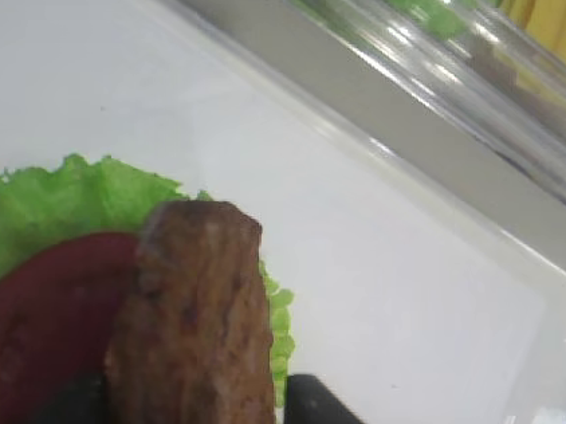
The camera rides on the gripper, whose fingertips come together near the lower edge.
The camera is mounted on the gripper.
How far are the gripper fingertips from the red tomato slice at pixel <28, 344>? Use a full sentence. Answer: The red tomato slice at pixel <28, 344> lies roughly 7.3 cm from the fingertips.
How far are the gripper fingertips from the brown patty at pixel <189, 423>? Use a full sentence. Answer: The brown patty at pixel <189, 423> lies roughly 1.2 cm from the fingertips.
